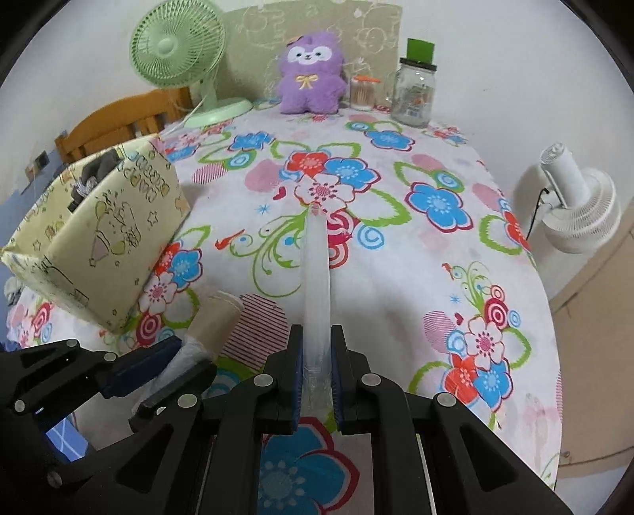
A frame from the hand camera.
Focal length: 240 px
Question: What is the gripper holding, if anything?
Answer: The gripper seems to be holding a long, narrow, translucent white strip between its jaws.

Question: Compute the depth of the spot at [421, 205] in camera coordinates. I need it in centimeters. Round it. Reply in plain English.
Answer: Around 24 cm.

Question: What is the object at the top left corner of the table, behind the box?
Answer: It is a light green electric fan.

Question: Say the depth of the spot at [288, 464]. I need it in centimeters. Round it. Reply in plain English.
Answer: It's roughly 11 cm from the lens.

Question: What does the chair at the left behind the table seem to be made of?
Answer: The chair seems to be made of wood.

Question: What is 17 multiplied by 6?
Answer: 17 multiplied by 6 is 102.

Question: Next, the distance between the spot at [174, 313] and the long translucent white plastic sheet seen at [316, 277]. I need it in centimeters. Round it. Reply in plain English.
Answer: The distance is about 12 cm.

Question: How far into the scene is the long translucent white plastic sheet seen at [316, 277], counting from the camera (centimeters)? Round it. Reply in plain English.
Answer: The camera is 15 cm from the long translucent white plastic sheet seen at [316, 277].

